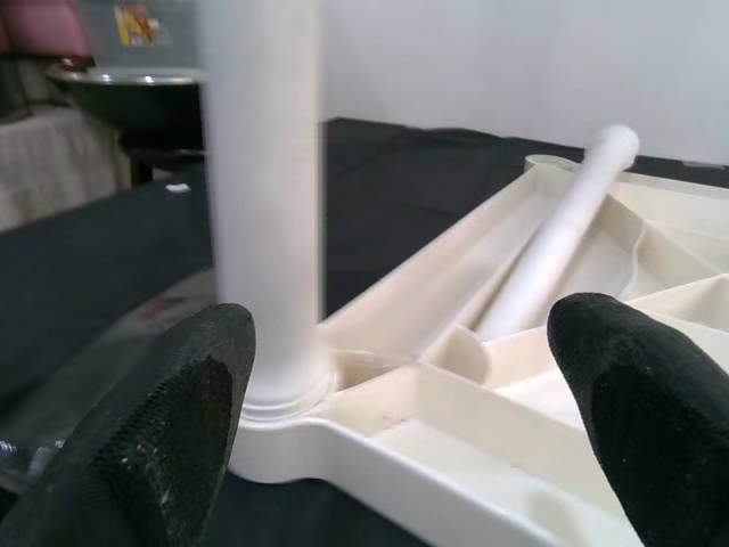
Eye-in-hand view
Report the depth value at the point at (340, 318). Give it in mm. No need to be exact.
235 millimetres
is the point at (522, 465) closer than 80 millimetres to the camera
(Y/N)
N
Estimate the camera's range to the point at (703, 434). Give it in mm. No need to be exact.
60 millimetres
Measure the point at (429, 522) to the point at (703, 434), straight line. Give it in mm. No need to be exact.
130 millimetres
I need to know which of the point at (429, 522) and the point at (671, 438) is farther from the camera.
the point at (429, 522)
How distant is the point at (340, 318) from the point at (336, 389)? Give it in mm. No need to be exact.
41 millimetres
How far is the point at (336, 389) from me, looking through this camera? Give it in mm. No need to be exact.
205 millimetres
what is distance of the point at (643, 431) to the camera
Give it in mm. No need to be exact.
70 millimetres
